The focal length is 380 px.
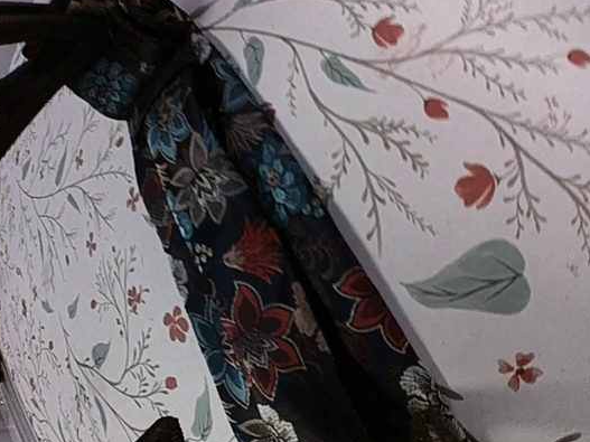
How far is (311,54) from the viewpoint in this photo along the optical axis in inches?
4.88

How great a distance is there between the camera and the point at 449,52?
97 mm

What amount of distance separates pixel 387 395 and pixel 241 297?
54 millimetres

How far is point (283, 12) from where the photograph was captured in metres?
0.133

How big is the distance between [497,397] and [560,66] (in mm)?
89

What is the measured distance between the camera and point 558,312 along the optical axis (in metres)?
0.077

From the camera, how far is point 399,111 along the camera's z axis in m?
0.105

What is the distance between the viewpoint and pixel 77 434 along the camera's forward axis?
0.226m

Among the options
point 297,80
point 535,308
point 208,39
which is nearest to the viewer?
point 535,308

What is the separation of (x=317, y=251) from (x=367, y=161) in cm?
3.0

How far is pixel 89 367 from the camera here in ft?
0.682

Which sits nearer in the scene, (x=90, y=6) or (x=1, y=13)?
(x=1, y=13)

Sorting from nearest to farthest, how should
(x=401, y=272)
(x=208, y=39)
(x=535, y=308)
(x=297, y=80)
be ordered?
(x=535, y=308)
(x=401, y=272)
(x=297, y=80)
(x=208, y=39)

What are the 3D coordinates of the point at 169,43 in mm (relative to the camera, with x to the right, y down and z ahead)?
(-55, -79, 151)

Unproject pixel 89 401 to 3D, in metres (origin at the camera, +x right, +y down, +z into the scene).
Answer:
(-0.138, 0.120, 0.211)

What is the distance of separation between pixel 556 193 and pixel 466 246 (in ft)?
0.092

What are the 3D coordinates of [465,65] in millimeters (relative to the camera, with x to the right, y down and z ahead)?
(48, -44, 94)

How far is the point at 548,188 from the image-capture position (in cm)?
8.1

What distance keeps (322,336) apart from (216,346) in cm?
4.1

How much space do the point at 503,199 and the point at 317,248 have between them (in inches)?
2.14

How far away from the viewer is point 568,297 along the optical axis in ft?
0.249

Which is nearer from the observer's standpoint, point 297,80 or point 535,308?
point 535,308

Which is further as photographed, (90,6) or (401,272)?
(90,6)
